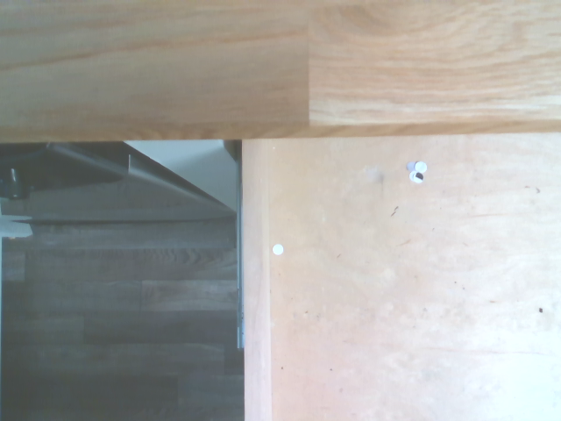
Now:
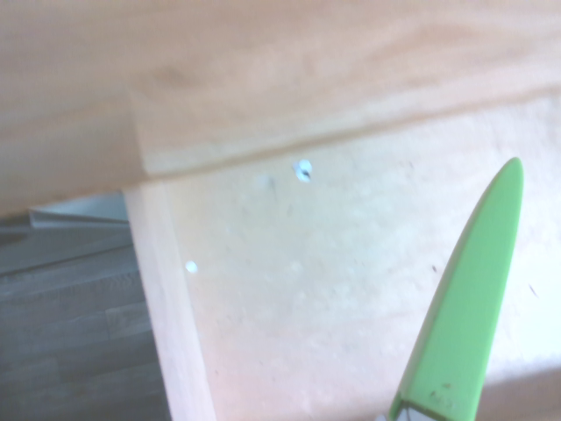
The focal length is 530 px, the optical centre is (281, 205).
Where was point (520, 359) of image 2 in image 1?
out of view
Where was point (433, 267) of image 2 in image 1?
[540, 309]
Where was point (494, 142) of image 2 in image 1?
out of view
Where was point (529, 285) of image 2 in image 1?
out of view
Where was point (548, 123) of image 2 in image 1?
out of view
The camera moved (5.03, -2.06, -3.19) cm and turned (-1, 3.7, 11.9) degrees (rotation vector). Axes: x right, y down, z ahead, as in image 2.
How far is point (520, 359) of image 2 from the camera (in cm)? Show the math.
Same point in image 1: out of view, so can't triangulate
Depth ≈ 43.7 cm
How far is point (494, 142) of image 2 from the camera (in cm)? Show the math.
Same point in image 1: out of view, so can't triangulate
Depth ≈ 44.1 cm
